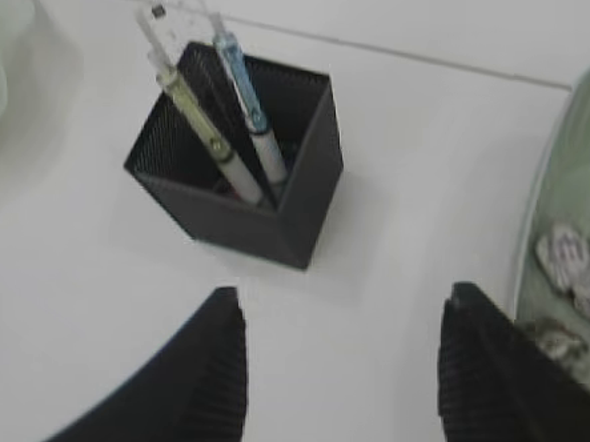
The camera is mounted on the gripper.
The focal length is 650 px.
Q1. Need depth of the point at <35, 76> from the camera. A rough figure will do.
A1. 45 cm.

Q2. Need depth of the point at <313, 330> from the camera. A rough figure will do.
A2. 36 cm.

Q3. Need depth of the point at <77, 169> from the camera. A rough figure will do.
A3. 42 cm.

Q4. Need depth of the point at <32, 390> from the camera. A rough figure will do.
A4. 37 cm.

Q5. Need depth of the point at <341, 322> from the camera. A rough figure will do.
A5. 36 cm.

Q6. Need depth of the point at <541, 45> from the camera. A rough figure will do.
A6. 40 cm.

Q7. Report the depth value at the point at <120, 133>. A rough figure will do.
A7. 42 cm.

